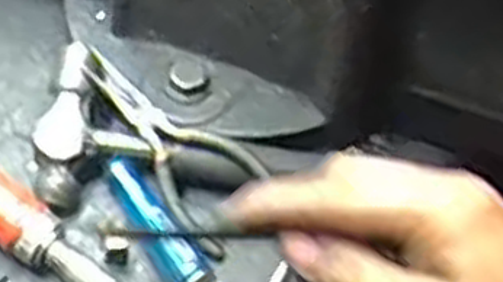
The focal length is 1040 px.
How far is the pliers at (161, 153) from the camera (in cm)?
66.7
